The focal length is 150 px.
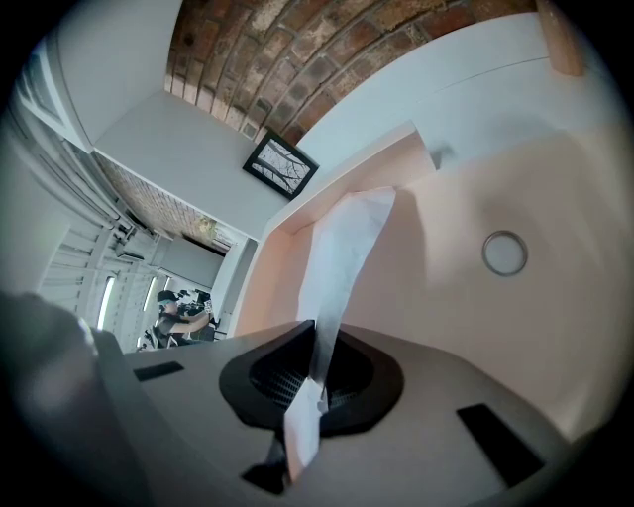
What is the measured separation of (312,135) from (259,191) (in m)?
0.182

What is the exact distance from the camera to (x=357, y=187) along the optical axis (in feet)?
0.449

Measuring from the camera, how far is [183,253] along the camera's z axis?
5.706 feet

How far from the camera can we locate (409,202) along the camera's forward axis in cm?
12.0

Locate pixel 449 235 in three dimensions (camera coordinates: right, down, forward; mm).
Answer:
(93, -9, 85)

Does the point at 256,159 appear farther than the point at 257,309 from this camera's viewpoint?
Yes

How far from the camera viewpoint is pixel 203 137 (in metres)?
0.254

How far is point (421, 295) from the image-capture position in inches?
3.36

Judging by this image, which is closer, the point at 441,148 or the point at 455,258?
the point at 455,258

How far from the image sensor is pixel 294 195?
380mm

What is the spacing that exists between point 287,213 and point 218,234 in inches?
38.31

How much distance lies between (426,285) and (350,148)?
0.318 meters

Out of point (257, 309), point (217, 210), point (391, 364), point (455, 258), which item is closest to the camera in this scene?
point (391, 364)

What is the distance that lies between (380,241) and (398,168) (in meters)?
0.065

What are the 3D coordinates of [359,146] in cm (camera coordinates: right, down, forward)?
(8.6, -20.8, 26.3)

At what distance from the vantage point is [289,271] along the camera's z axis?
188 millimetres

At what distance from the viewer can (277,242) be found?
19.1cm
